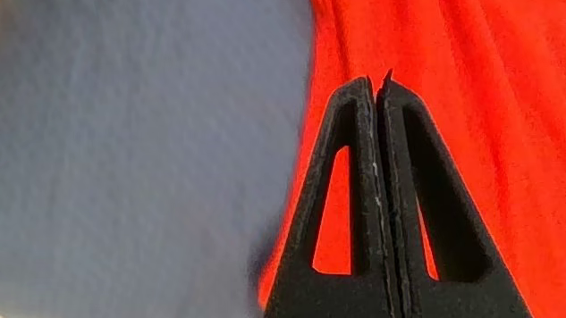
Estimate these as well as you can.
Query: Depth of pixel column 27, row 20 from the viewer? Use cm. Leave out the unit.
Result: 27.5
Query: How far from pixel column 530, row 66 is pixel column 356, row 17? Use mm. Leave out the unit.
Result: 120
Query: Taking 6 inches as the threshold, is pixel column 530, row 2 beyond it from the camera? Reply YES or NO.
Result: YES
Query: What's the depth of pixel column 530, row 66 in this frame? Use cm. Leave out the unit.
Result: 33.3
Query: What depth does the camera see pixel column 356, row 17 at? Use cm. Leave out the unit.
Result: 28.7
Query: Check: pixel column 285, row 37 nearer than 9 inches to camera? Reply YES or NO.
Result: NO
